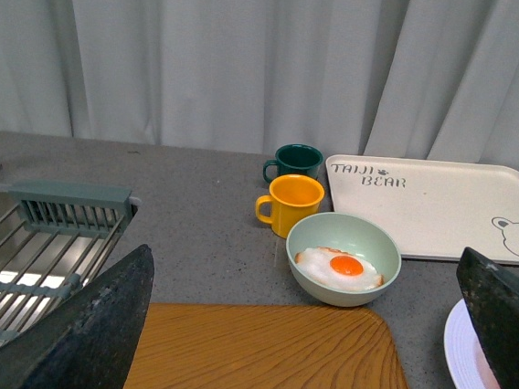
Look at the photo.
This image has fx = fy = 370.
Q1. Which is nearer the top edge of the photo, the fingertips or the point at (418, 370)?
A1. the fingertips

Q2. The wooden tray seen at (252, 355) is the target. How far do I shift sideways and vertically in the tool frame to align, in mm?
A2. left 26 millimeters; down 253 millimeters

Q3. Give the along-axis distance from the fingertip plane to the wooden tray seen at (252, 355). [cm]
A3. 15.1 centimeters

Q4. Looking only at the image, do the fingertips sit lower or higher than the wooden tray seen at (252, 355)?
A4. higher

